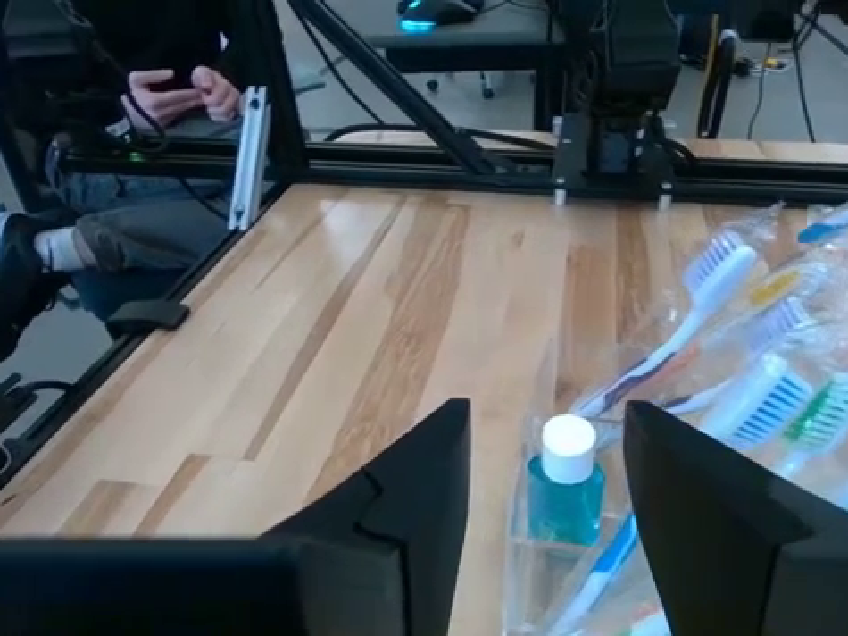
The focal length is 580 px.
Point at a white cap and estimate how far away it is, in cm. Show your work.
Pixel: (570, 431)
Opposite edges: (568, 415), (568, 483)
Span in pixels = 483 - 415 = 68 px
Real span: about 2.9 cm
Distance from the camera = focal length * real span / span in pixels = 580 * 2.9 / 68 = 24.7 cm
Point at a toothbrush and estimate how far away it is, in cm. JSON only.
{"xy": [716, 274], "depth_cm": 20.8}
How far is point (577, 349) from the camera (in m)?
0.425
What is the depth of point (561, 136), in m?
0.654
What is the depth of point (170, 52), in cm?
104.5
